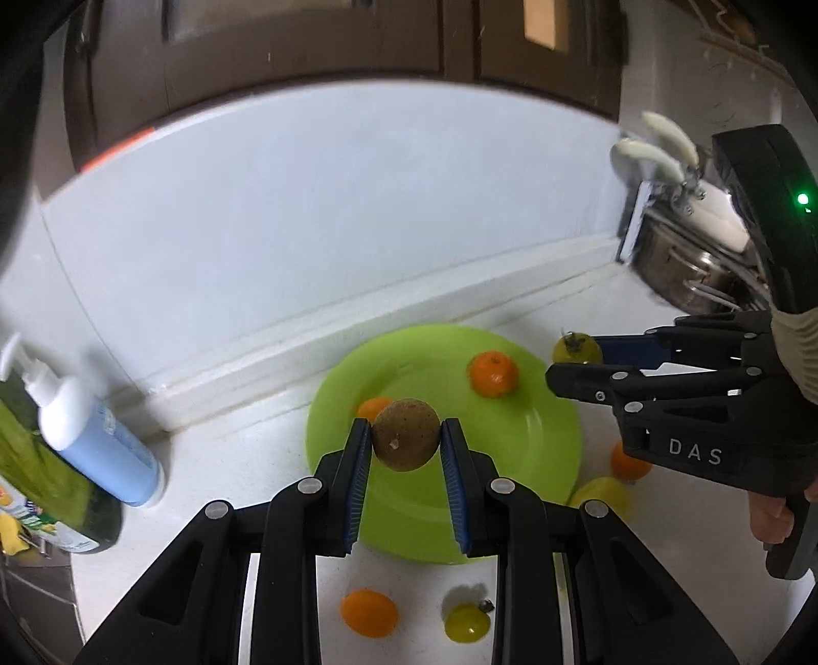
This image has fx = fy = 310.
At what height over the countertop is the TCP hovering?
about 0.11m
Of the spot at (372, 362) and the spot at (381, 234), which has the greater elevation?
the spot at (381, 234)
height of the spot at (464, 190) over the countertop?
about 0.15m
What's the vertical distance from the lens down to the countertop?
about 0.23m
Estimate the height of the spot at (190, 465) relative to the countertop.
about 0.00m
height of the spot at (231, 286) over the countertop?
about 0.11m
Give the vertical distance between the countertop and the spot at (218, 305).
about 0.10m
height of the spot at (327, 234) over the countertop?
about 0.13m
